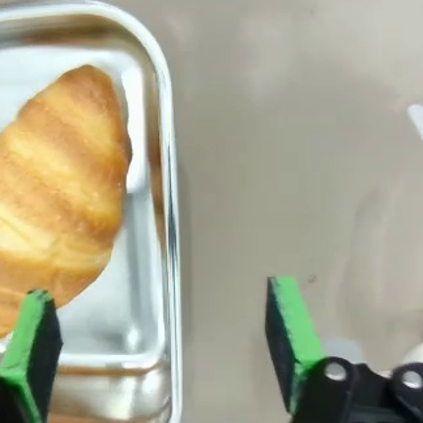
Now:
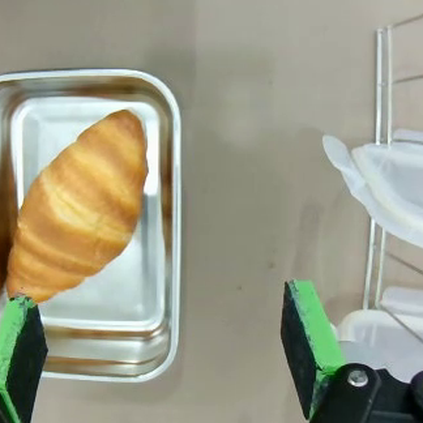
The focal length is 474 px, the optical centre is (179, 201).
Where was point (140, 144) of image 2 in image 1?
[112, 118]
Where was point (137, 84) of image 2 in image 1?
[106, 23]
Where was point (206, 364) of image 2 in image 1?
[222, 403]
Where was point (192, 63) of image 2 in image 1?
out of view
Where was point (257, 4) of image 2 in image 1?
out of view
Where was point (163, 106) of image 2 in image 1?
[145, 55]
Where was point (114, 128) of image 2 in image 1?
[68, 98]
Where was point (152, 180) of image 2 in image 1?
[136, 166]
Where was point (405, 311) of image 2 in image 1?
out of view
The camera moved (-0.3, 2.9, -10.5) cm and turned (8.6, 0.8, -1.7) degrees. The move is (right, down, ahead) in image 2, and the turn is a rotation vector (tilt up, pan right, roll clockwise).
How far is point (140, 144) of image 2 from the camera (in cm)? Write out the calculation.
In image 1: (112, 118)
Lens distortion: small
Corrected for the turn = (112, 118) rotated by (-8.6, -0.8, 1.7) degrees = (108, 188)
Parallax in y = 188 - 144 = 44 px
Pixels from centre = 188 - 201 = -13 px
Depth = (focal length * move down - pixels from centre * move ahead) / parallax = (474 * 2.9 - (-13) * (-10.5)) / 44 = (1374.6 - 136.5) / 44 = 1238.1 / 44 = 28.1 cm
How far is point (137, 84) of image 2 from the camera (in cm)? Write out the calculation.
In image 1: (106, 23)
Lens distortion: too large to triangulate
Depth ≈ 29.8 cm
